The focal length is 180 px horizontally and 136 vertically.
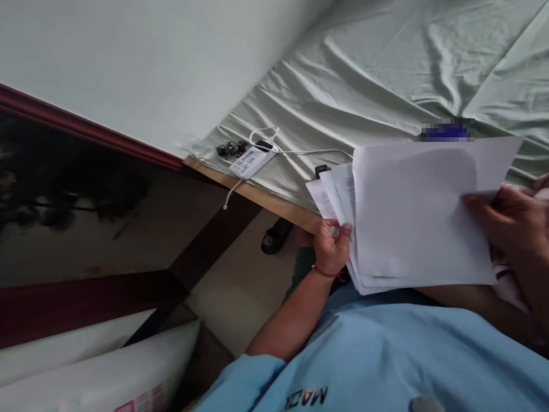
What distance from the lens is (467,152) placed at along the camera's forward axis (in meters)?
0.169

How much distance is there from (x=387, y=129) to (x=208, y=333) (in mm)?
1563

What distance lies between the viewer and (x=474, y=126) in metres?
0.253

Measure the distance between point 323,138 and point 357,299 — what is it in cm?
50.0

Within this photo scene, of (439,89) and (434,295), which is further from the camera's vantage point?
(439,89)

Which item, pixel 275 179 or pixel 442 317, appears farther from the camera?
pixel 275 179

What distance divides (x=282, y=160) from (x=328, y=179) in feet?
0.813

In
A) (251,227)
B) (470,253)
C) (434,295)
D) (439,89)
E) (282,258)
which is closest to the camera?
(470,253)

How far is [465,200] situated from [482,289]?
0.189 m

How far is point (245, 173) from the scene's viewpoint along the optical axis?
1.748ft

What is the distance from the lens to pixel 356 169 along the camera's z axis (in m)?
0.259

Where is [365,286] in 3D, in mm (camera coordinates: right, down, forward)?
(162, 196, 293)

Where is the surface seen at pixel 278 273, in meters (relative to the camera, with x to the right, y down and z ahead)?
(0.024, 0.465, 0.974)

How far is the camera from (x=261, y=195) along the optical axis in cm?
51.0

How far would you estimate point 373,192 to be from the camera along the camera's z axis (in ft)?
0.867

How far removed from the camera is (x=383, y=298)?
29.1 cm

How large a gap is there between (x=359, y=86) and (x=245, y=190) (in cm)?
48.7

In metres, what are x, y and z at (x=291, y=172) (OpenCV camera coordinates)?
(0.044, -0.113, 0.472)

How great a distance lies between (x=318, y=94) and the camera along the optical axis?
513mm

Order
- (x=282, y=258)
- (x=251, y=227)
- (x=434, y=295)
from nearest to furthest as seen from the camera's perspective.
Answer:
(x=434, y=295), (x=282, y=258), (x=251, y=227)

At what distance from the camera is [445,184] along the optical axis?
0.679 feet

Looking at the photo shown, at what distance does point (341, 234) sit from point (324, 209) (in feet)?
0.233
